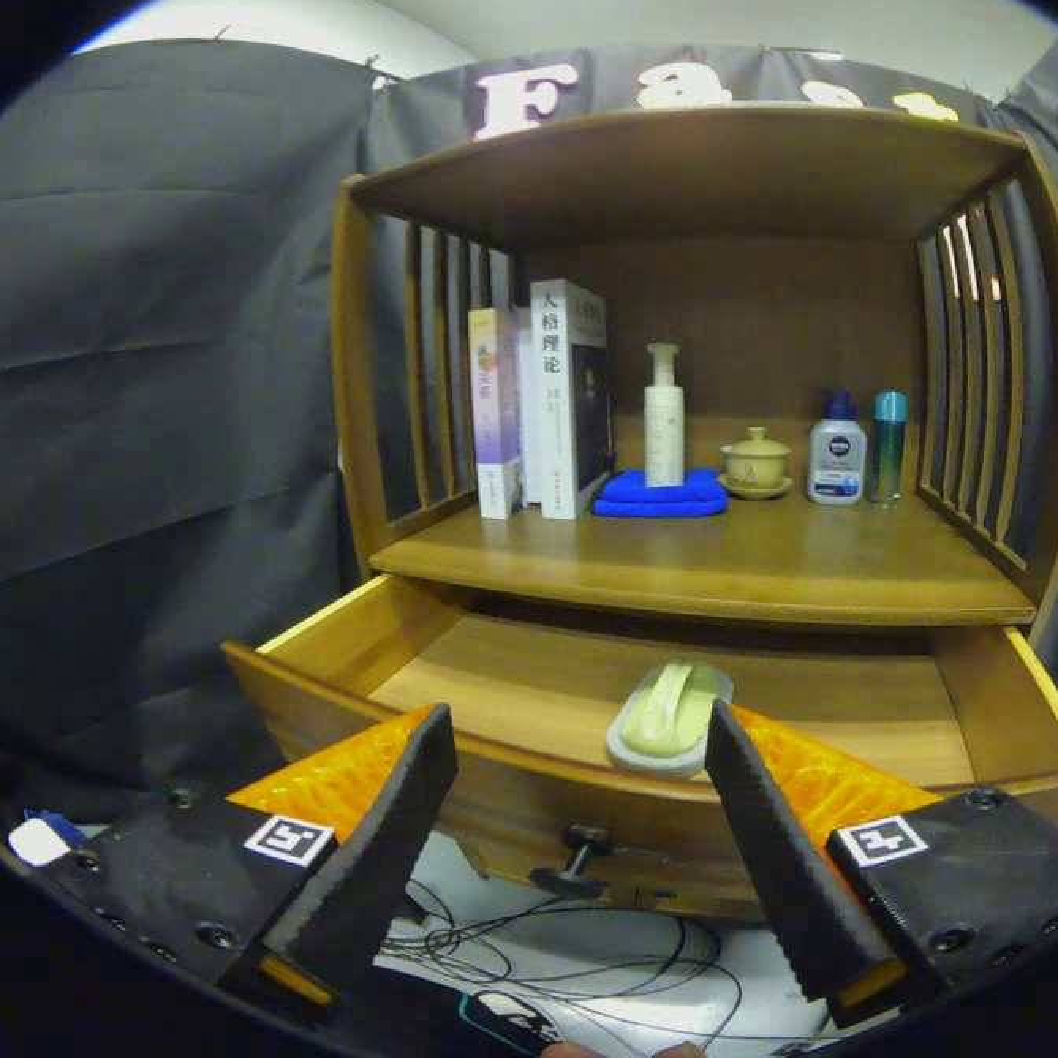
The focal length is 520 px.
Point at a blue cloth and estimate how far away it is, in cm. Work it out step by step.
Pixel: (625, 491)
Edge pixels: (603, 485), (721, 485)
Size in pixels = 721 - 603 = 118 px
Actual size ≈ 11.9 cm
Distance = focal length × actual size / size in pixels = 520 × 11.9 / 118 = 52.4 cm
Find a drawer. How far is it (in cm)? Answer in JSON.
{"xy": [935, 699], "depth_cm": 32.4}
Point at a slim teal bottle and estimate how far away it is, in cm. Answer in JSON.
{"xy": [892, 411], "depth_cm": 46.7}
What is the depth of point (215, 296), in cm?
67.5
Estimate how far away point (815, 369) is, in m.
0.567
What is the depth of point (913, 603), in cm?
28.7
